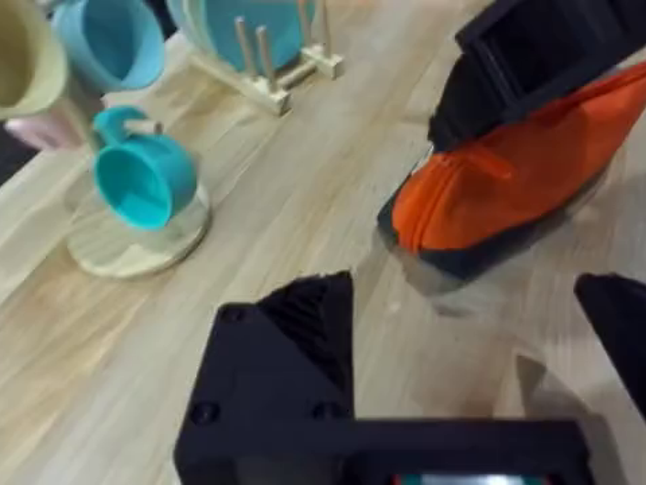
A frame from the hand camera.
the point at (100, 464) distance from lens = 273 millimetres.
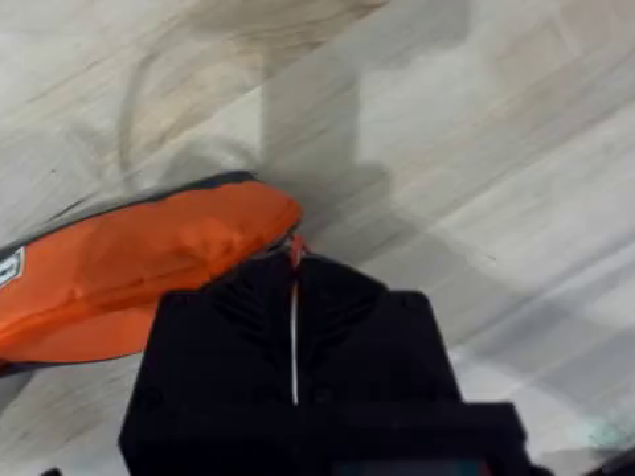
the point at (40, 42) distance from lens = 277 millimetres.
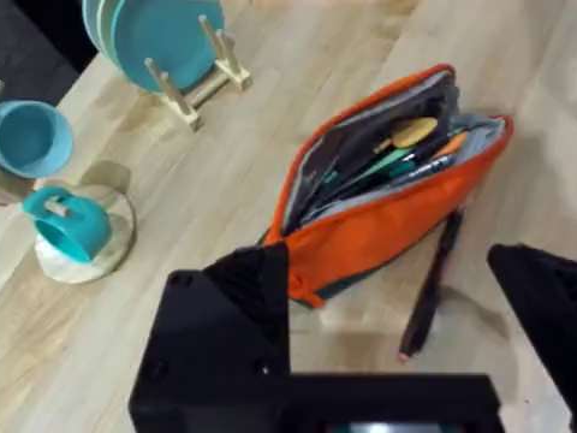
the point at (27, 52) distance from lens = 1815 millimetres.
